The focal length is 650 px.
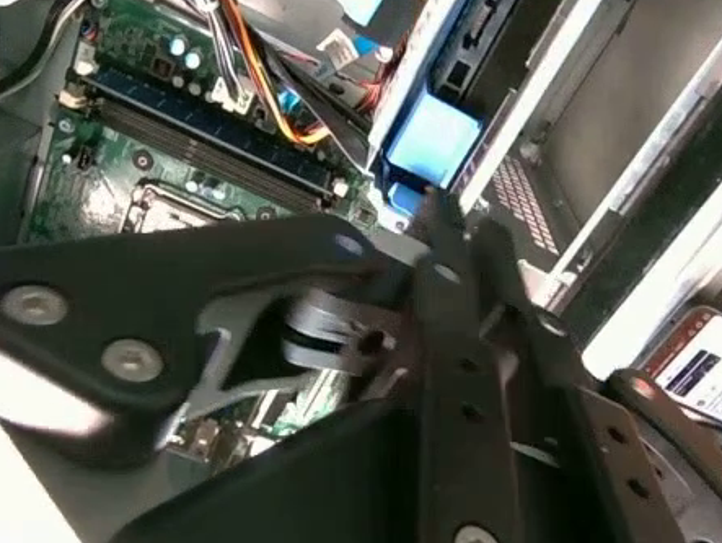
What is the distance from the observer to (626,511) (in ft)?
0.247

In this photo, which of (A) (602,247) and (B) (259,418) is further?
(B) (259,418)

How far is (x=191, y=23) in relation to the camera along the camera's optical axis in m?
0.342

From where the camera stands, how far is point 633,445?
0.088 meters

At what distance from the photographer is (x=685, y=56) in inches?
9.47

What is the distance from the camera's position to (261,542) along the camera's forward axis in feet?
0.207

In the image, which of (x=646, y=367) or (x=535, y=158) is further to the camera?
(x=646, y=367)

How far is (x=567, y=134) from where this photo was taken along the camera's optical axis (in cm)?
33.5

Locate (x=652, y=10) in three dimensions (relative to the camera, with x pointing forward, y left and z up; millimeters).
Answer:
(289, -135, 121)

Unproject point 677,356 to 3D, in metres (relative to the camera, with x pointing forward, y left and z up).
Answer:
(0.425, -0.217, -0.058)

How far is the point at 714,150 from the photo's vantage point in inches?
7.57

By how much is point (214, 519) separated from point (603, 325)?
0.193 metres

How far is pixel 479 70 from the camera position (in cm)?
20.8

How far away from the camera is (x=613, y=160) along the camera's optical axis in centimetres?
27.1

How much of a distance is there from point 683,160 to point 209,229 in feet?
0.519

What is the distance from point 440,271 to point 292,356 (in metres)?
0.031

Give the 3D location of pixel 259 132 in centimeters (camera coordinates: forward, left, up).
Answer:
(35.6, 5.4, 7.5)

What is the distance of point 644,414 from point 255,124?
0.940ft

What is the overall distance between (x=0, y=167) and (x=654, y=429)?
13.91 inches

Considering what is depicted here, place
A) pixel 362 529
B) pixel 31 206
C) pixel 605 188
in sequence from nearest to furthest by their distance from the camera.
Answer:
1. pixel 362 529
2. pixel 605 188
3. pixel 31 206

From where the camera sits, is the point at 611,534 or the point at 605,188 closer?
the point at 611,534

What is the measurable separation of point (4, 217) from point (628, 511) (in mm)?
396

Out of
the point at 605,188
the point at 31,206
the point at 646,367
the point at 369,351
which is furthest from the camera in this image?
the point at 646,367
